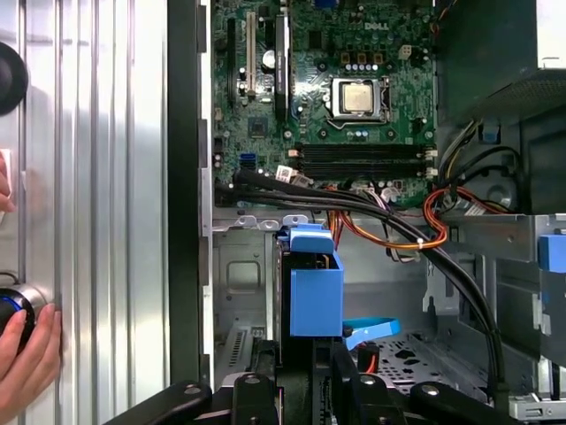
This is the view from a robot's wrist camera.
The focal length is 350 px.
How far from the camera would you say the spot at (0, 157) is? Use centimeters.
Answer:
36.3 centimeters or so.
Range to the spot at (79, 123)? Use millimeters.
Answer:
Approximately 388 millimeters.
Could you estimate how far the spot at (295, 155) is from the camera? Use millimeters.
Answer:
372 millimeters.
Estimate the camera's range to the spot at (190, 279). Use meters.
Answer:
Its depth is about 0.219 meters.
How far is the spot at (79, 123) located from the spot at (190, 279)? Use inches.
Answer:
Approximately 11.0 inches.
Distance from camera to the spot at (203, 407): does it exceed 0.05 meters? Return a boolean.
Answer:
true
